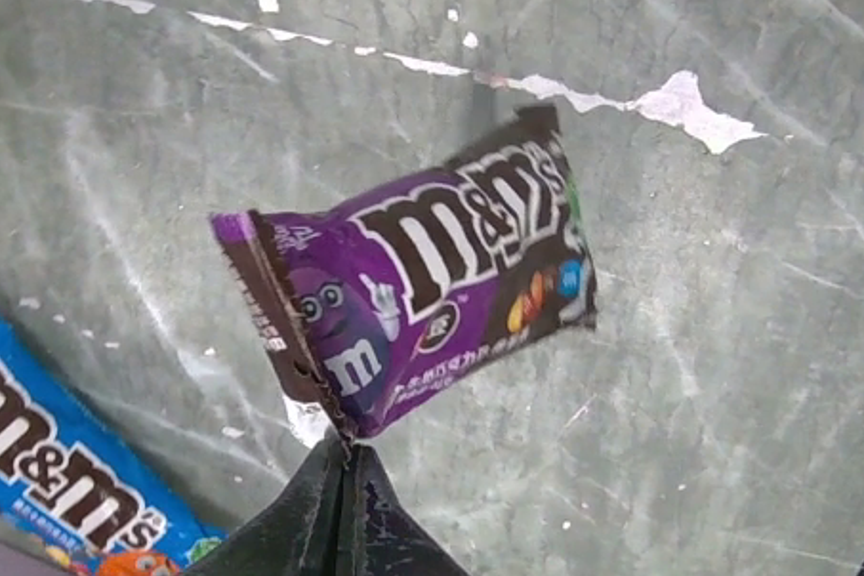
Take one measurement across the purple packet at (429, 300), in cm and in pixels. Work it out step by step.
Real size ≈ 4.2 cm
Opposite edges: (389, 183), (457, 379)
Size in pixels = √((457 - 389)² + (379 - 183)²) = 207 px
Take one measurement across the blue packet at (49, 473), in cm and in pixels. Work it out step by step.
Real size ≈ 4.5 cm
Opposite edges: (6, 517), (100, 422)
Size in pixels = √((100 - 6)² + (517 - 422)²) = 134 px
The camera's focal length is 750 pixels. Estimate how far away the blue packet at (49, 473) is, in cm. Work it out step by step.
Distance from the camera = focal length × real size / size in pixels = 750 × 4.5 / 134 = 25.2 cm
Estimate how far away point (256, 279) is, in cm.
11.6
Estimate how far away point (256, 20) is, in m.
0.217
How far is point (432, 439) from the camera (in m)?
0.271
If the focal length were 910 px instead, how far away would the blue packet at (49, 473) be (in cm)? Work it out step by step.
Distance from the camera = focal length × real size / size in pixels = 910 × 4.5 / 134 = 30.6 cm
